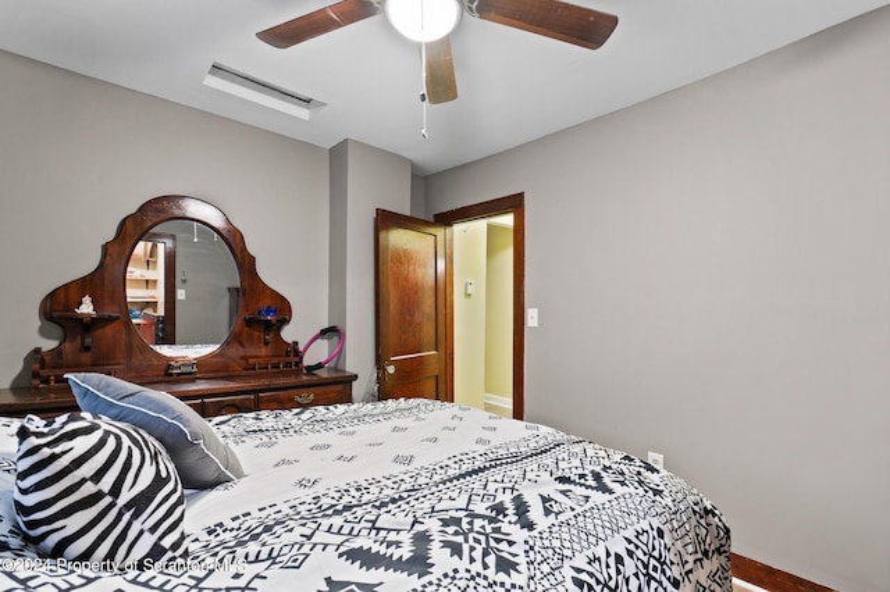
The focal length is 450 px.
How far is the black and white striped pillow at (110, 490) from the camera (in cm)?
73.1
